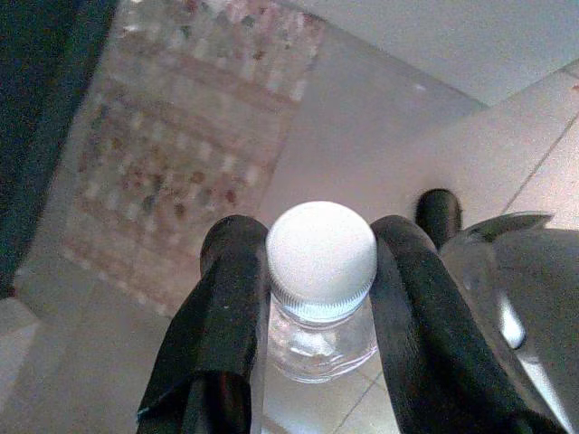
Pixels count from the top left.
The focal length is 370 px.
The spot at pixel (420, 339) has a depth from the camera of 2.4 in.
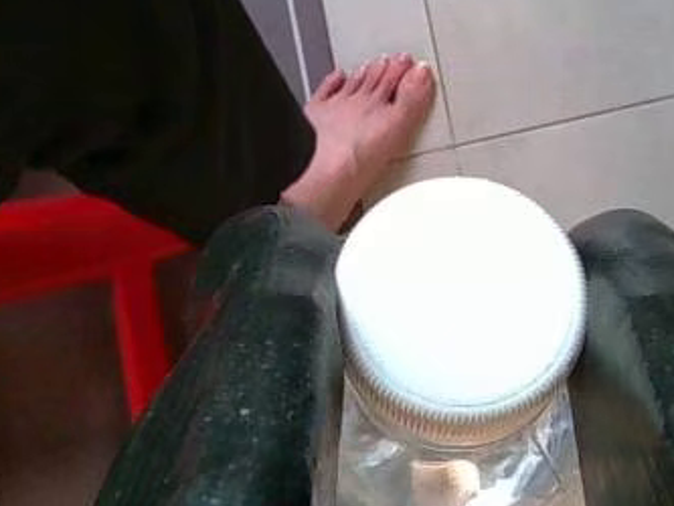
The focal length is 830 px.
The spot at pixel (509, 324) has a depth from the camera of 3.3 in.
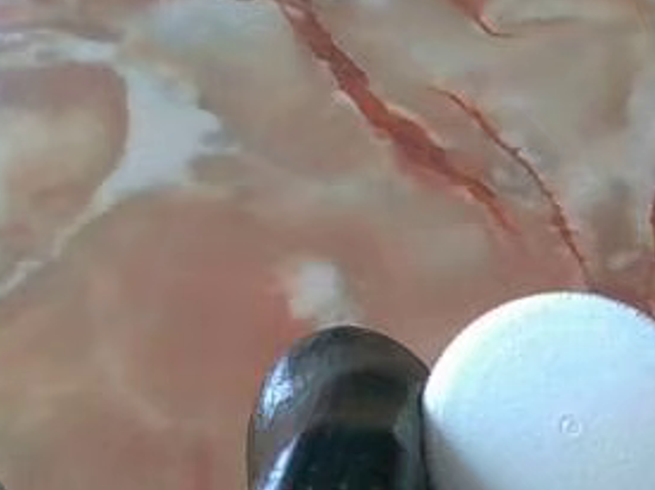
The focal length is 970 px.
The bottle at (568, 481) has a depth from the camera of 3.2 in.
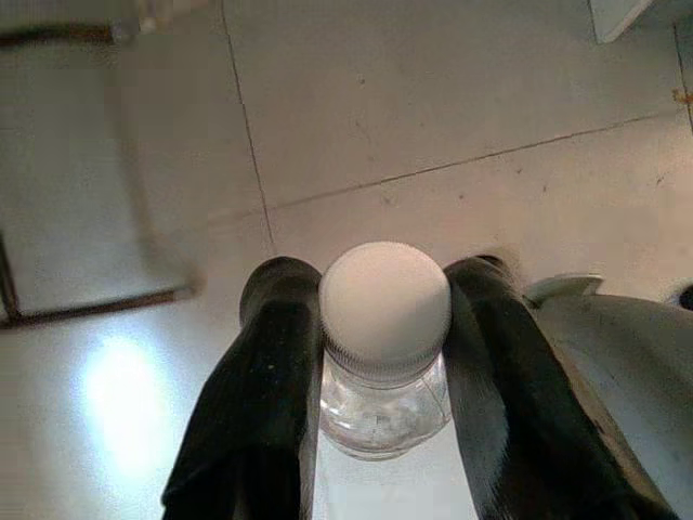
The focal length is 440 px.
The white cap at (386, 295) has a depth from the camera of 3.3 in.
